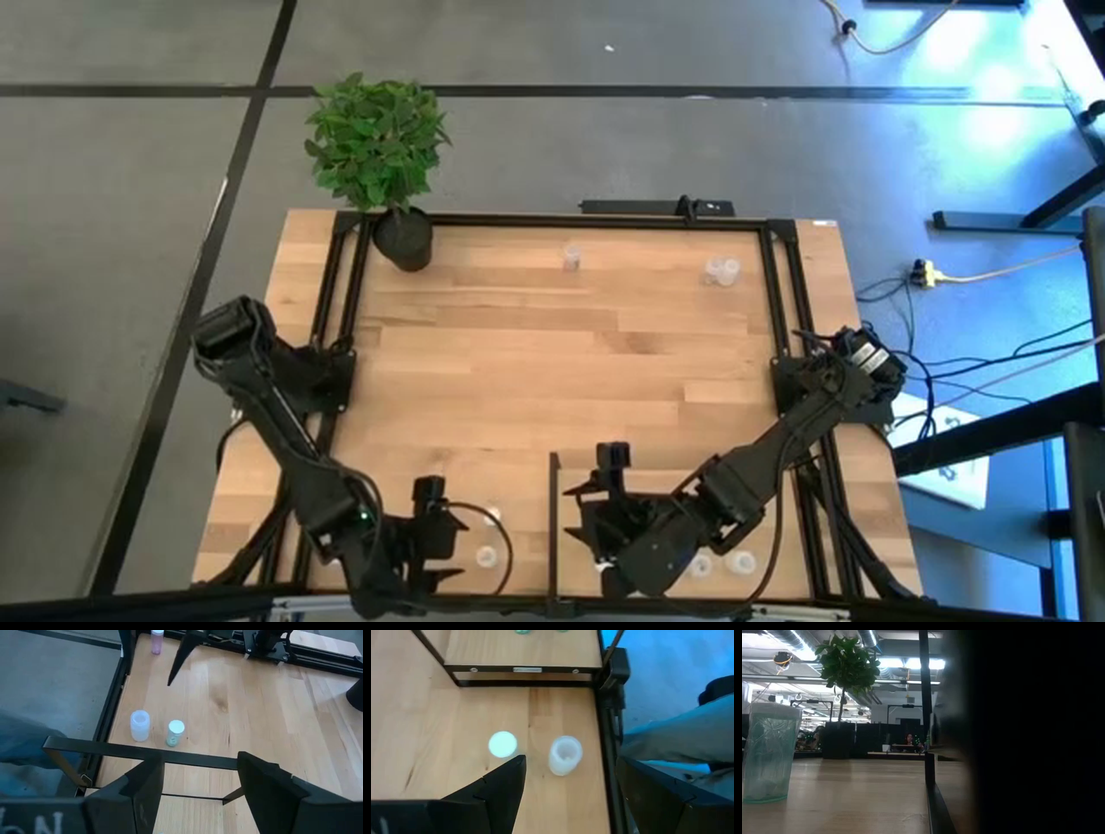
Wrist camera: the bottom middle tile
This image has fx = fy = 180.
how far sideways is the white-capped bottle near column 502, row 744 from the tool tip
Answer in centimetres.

Laterally, the white-capped bottle near column 502, row 744 lies away from the gripper tips by 5.9 cm to the left.

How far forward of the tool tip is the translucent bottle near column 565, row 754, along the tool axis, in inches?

For the fingertips to be even with the translucent bottle near column 565, row 754, the arm must advance 2.6 in.

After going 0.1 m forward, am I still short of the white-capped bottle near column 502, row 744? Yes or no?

no

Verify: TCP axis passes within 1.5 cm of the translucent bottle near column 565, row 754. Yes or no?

no

